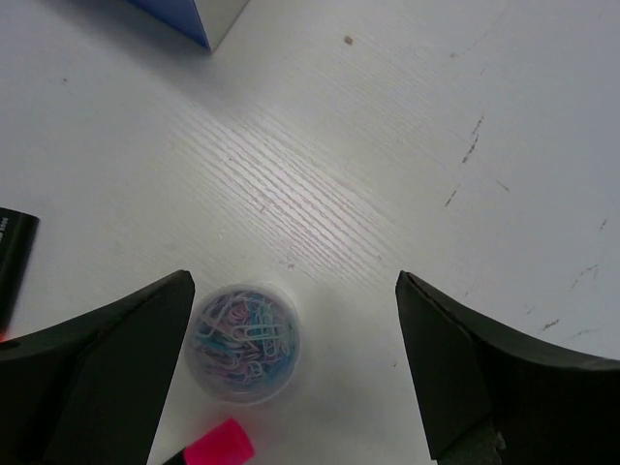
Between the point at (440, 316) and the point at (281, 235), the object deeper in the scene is the point at (281, 235).
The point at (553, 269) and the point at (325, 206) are 6.3 in apart.
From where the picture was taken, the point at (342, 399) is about 9.3 in away.
